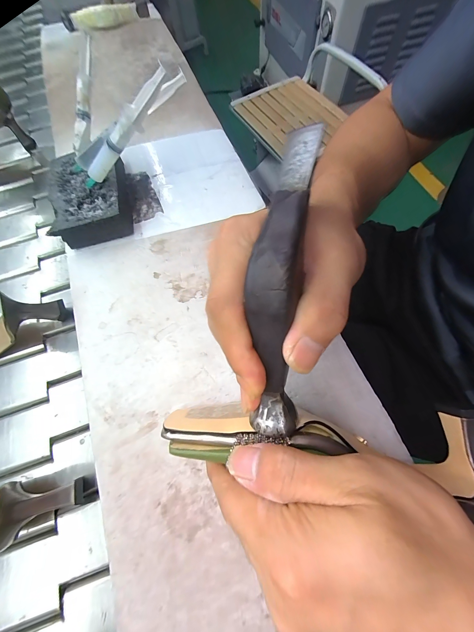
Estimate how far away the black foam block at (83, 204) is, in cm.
30.7
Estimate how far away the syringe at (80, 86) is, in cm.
29.7
